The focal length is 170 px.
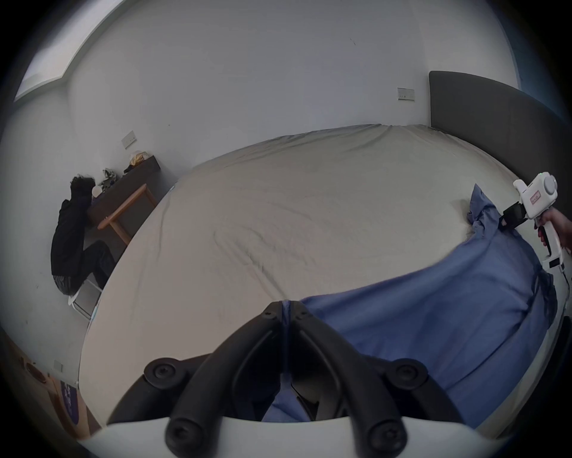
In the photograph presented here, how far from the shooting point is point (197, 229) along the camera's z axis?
455 millimetres

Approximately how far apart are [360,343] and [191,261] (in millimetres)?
381

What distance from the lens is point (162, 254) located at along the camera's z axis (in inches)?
16.07

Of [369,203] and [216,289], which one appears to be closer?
[216,289]

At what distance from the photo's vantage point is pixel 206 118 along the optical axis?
905mm

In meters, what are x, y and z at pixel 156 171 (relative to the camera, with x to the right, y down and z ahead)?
(-1.040, -0.465, 1.043)

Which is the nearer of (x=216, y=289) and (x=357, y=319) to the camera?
(x=357, y=319)

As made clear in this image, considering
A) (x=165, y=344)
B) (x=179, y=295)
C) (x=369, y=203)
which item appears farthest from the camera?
(x=369, y=203)

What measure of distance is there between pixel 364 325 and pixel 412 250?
175mm

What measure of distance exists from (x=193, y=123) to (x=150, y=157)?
0.466m

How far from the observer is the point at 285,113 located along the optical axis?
0.943m

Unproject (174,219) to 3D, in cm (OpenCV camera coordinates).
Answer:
(-42.3, -3.8, 54.9)

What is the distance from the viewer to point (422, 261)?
0.232 meters

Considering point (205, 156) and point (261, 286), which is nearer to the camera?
point (261, 286)

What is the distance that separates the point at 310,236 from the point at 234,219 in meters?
0.223

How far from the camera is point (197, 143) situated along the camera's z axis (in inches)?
40.00

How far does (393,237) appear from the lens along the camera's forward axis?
11.29 inches

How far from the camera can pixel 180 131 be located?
932 millimetres

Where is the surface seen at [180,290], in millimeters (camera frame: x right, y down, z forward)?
(-227, 130, 304)

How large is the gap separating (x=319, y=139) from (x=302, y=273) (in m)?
0.829

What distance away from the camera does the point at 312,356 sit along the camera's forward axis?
6.4 centimetres

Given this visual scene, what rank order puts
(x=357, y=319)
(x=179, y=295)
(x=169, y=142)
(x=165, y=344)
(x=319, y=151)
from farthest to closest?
1. (x=169, y=142)
2. (x=319, y=151)
3. (x=179, y=295)
4. (x=165, y=344)
5. (x=357, y=319)

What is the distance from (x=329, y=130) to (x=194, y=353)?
3.990 ft
